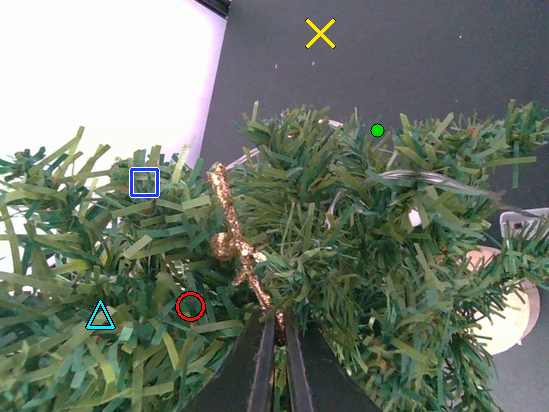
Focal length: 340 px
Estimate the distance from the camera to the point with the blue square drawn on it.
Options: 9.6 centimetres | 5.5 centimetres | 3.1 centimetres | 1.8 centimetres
9.6 centimetres
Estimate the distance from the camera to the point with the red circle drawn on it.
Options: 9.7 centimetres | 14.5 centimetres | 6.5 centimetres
9.7 centimetres
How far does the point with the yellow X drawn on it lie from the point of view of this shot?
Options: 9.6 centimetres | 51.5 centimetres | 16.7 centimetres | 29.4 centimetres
51.5 centimetres
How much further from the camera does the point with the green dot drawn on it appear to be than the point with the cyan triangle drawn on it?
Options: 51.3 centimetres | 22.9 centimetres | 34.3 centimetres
34.3 centimetres
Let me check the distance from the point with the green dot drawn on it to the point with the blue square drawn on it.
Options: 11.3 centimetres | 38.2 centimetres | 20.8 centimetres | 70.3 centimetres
38.2 centimetres
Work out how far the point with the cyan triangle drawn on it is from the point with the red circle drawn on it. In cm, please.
2.4 centimetres
